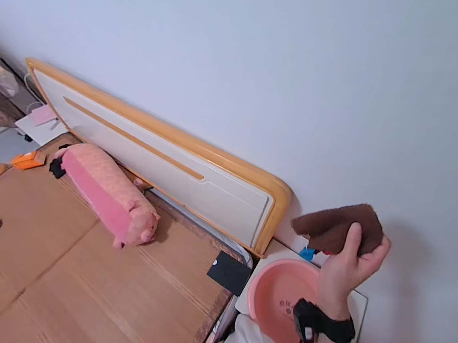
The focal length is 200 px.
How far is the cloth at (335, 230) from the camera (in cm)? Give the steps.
Endpoints: (295, 232), (378, 218)
Real span ≈ 14.6 cm
Span in the image = √((378 - 295)² + (232 - 218)²) = 84 px
Depth = focal length · real span / span in the image = 200 · 14.6 / 84 = 34.8 cm
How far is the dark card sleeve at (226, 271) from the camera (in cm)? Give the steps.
Endpoints: (212, 263), (246, 284)
Real span ≈ 20.4 cm
Span in the image = √((246 - 212)² + (284 - 263)²) = 40 px
Depth = focal length · real span / span in the image = 200 · 20.4 / 40 = 102.0 cm
